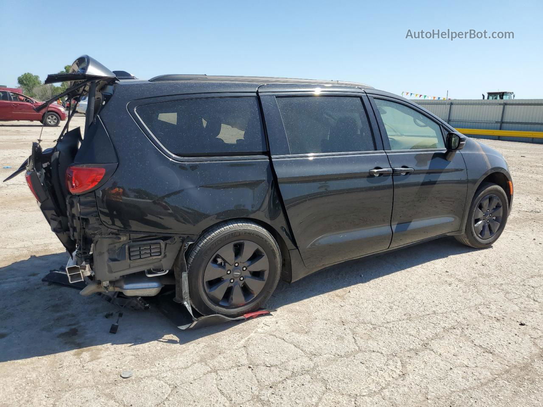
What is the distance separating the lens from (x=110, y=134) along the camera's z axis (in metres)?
2.95

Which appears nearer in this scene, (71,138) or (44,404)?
(44,404)

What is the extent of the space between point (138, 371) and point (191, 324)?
20.3 inches

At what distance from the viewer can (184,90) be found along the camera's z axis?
320 cm

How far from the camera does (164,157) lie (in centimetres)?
301

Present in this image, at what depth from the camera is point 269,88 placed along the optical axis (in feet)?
11.6

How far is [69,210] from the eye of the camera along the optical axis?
2.97m

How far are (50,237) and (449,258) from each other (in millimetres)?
4794

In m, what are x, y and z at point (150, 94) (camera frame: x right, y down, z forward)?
(-0.88, -0.80, 3.09)

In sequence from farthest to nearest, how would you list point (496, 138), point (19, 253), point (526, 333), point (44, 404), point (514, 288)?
point (496, 138) > point (19, 253) > point (514, 288) > point (526, 333) > point (44, 404)

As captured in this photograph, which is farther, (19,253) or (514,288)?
(19,253)

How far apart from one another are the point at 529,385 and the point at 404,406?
0.86m

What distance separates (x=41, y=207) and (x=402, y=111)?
3490mm

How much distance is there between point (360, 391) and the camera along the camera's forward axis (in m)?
2.58

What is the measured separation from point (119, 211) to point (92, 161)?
0.39 meters

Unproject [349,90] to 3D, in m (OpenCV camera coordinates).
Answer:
(0.73, -1.06, 3.99)

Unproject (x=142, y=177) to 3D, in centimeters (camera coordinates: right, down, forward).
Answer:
(-89, -18, 292)

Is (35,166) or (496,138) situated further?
(496,138)

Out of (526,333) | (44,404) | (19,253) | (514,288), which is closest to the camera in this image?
(44,404)

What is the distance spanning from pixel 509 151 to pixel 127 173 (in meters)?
17.5

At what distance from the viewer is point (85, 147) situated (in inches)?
116

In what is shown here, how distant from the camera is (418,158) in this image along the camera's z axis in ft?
13.8

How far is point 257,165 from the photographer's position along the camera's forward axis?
3.33 metres
